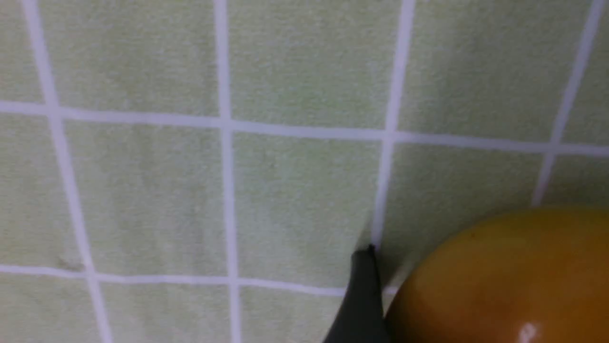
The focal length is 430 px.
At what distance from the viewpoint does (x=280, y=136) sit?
0.364 feet

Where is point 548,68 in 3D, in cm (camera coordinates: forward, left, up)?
(10.5, -5.7, 2.7)

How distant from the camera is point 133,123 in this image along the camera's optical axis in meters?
0.108

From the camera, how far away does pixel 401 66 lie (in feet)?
0.340

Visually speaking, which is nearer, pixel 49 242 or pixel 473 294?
pixel 473 294

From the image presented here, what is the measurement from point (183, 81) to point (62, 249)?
6.3cm

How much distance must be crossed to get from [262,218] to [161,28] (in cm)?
5.5

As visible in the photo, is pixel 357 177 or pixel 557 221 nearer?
pixel 557 221

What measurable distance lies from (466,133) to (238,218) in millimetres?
65

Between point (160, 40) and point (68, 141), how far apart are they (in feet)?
0.120

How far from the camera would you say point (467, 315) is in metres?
0.092

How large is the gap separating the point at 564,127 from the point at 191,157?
0.317 feet

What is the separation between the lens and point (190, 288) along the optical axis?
13.2 cm

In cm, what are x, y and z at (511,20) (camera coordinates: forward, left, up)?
(10.0, -4.6, 3.7)

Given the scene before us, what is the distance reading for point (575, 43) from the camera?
103 millimetres

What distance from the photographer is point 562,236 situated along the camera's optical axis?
0.294ft

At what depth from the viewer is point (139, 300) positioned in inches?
5.26

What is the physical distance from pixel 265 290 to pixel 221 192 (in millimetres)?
36

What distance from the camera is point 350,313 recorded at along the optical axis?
8.5 cm

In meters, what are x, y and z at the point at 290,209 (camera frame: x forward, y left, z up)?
(0.120, 0.007, -0.008)

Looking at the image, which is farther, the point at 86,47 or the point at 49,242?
the point at 49,242
